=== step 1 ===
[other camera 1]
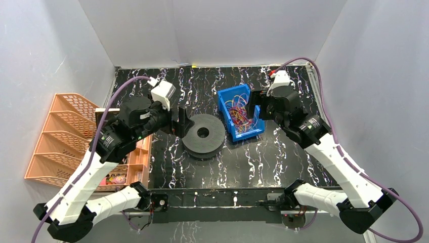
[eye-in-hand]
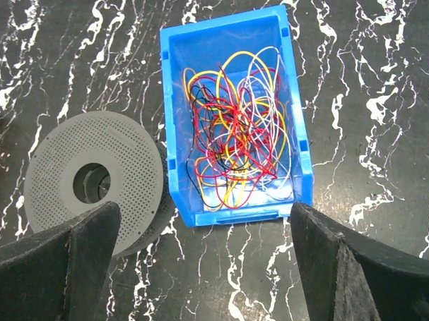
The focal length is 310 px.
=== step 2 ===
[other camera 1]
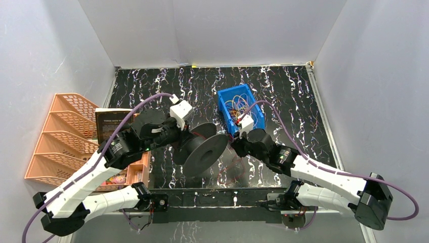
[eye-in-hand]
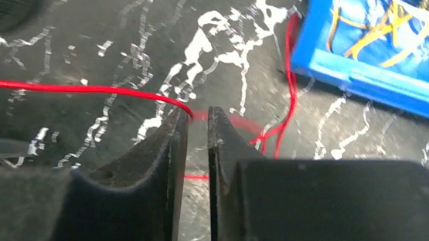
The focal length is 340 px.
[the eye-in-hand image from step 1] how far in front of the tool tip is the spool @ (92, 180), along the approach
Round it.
Along the tool axis, the spool @ (92, 180) sits beyond the tool tip by 20 centimeters.
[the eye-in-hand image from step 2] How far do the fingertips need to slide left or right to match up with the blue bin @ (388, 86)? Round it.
Measured left/right from the fingertips, the blue bin @ (388, 86) sits 12 centimeters right.
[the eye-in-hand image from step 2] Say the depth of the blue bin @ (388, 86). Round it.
The distance between the lens and the blue bin @ (388, 86) is 21 centimeters.
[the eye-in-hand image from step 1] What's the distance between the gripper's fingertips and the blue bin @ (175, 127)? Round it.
The distance from the fingertips to the blue bin @ (175, 127) is 22 centimeters.
